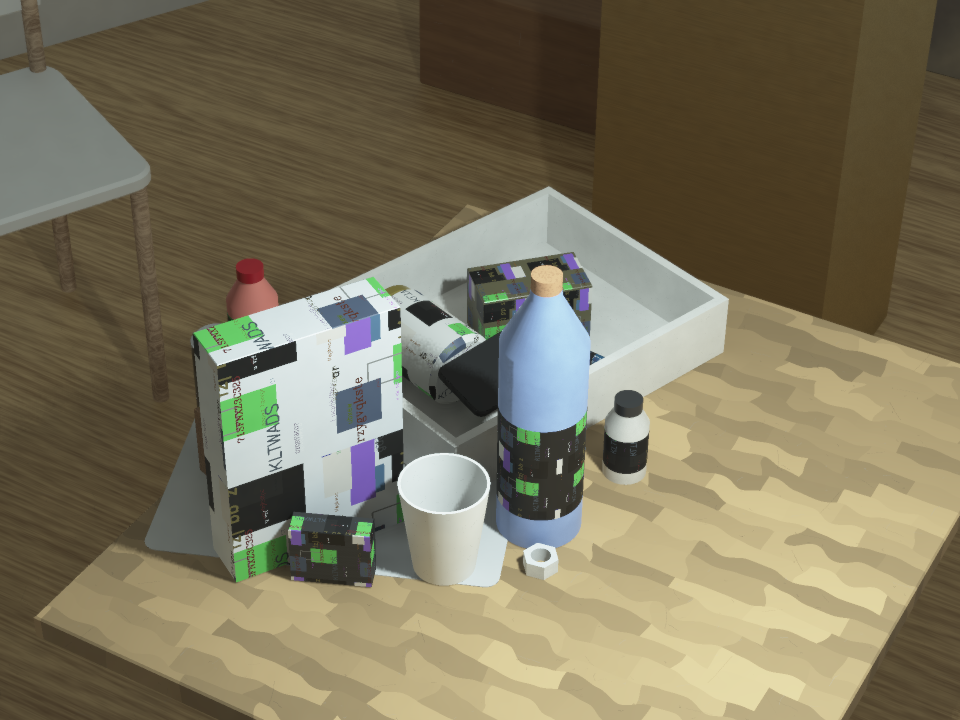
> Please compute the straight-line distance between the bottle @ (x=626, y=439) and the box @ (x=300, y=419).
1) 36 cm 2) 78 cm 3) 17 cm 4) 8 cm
1)
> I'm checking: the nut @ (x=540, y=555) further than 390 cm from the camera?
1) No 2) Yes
1)
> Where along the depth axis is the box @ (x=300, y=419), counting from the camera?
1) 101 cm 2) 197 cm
2)
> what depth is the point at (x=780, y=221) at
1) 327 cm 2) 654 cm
1)
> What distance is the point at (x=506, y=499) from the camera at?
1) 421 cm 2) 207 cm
2)
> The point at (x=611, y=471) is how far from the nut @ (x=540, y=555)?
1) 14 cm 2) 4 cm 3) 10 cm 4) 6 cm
1)
